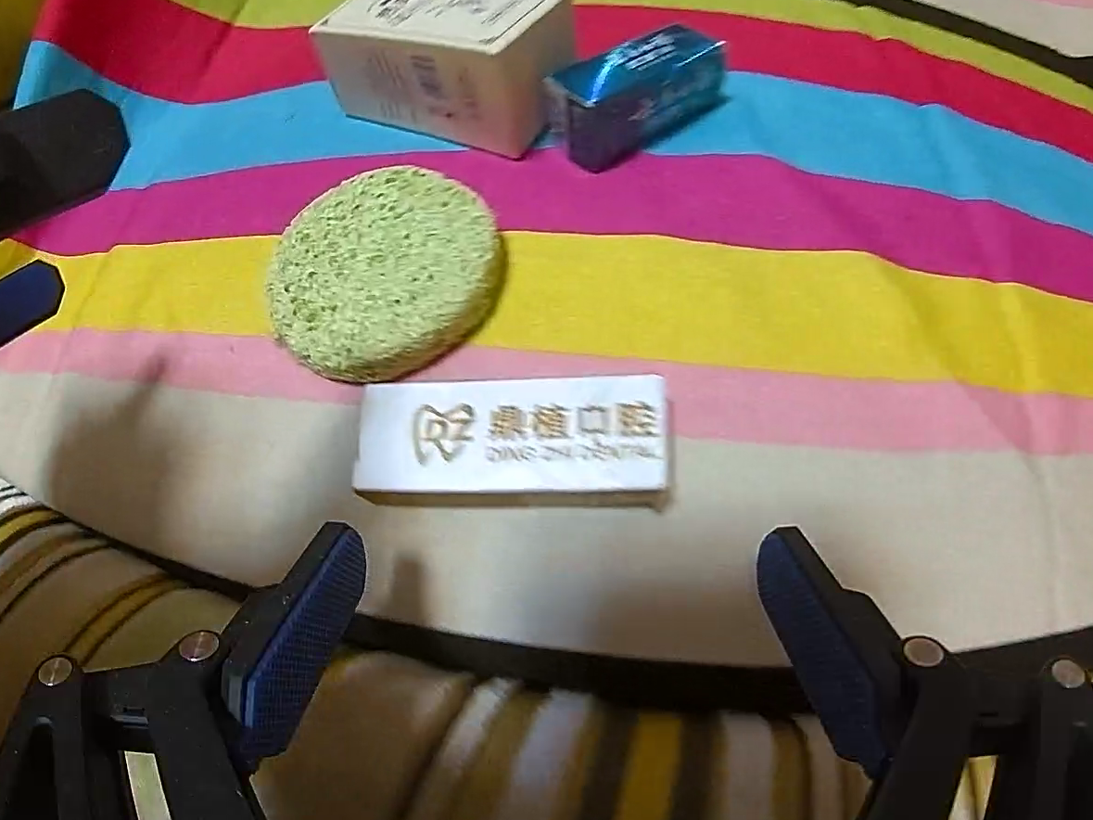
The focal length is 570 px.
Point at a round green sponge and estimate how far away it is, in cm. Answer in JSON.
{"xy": [383, 274], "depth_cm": 16.7}
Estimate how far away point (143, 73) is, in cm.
23.3
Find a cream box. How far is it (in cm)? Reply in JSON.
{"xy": [445, 58], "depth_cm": 17.0}
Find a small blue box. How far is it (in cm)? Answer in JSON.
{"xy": [641, 94], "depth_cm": 18.1}
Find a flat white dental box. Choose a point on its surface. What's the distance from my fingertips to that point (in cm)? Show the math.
Where the fingertips would meet: at (562, 530), depth ~ 12.9 cm
Flat white dental box: at (515, 442), depth ~ 13.8 cm
Ahead = object depth - fingertip depth = 13.8 - 12.9 = 0.9 cm
Right of the fingertips ~ -1.1 cm
Down from the fingertips ~ -2.0 cm
Straight-line distance = sqrt(ahead**2 + right**2 + down**2) = sqrt(0.9**2 + (-1.1)**2 + (-2.0)**2) = 2.5 cm
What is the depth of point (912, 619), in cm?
12.2
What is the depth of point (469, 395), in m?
0.145
